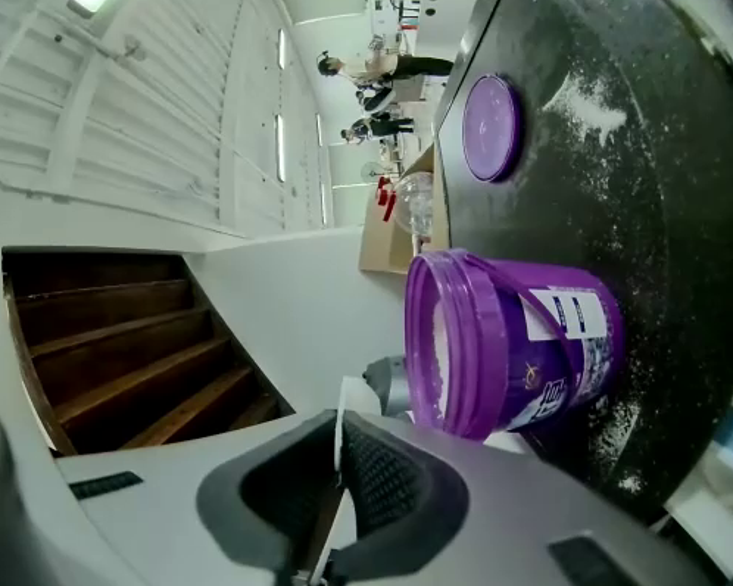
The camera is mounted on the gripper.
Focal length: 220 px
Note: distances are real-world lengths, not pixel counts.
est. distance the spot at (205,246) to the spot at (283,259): 0.7 m.
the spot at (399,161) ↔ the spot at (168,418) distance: 6.0 m.
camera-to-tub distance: 0.1 m.
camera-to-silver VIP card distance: Not found.
